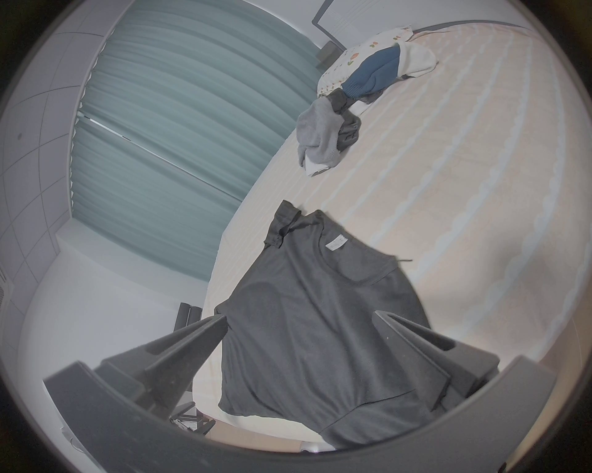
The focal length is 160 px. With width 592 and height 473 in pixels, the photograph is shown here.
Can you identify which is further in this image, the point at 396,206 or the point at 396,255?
the point at 396,206

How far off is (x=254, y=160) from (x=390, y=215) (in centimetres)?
152.4

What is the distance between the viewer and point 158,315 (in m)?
1.74

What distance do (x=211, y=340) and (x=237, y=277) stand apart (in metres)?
0.58

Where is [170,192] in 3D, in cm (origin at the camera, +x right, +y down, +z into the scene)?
(-136.7, -48.5, 143.2)

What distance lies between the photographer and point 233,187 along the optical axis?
157.0 cm

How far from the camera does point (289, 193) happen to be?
1.760 feet

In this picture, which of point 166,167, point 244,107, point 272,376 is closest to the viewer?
point 272,376

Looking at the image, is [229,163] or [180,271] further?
[180,271]

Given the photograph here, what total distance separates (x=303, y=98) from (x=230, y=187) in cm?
112.3

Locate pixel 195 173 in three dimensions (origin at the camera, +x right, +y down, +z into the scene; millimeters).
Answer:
(-1012, -643, 1391)

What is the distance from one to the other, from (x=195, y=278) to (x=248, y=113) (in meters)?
2.47

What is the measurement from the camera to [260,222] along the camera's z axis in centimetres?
65.7

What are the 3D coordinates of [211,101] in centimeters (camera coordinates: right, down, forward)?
(-73.3, -118.9, 102.5)

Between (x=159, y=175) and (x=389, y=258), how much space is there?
6.616ft

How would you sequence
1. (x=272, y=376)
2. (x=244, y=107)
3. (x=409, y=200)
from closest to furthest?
(x=409, y=200) < (x=272, y=376) < (x=244, y=107)

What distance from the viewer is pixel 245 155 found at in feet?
4.57

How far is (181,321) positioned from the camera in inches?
70.09

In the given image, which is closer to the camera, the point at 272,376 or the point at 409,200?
the point at 409,200

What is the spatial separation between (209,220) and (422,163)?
77.49 inches

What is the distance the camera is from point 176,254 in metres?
1.95

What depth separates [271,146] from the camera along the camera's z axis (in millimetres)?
1384

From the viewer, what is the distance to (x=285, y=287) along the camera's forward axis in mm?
320
